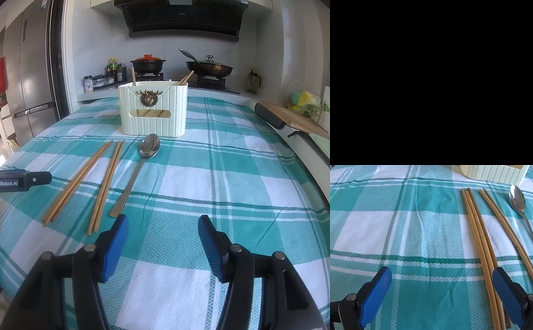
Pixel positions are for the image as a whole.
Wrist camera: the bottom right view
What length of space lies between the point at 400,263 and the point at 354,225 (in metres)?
0.098

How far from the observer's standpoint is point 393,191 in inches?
8.93

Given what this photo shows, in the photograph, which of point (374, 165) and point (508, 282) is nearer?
point (508, 282)

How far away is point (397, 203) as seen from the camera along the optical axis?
21.0 centimetres

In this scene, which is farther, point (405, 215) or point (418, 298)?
point (405, 215)

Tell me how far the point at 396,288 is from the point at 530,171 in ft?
1.723

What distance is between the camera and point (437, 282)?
146mm

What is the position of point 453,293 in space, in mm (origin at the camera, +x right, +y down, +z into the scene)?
(22, 49, 139)

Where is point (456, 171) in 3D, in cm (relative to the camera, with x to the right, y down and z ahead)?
(5.6, -17.2, 27.8)

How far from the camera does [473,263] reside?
0.523 feet

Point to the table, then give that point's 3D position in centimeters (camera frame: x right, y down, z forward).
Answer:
(352,221), at (-12.2, -3.6, 18.6)

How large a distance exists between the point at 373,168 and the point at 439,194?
7.62 inches

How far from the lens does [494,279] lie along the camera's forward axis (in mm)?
106

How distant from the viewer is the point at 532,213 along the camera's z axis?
21.6cm

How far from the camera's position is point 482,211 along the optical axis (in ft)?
0.676

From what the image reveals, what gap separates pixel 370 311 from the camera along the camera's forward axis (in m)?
0.077

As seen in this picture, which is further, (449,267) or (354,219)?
(354,219)

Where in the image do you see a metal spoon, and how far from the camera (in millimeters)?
(518, 200), 211 millimeters

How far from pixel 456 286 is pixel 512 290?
7.3cm
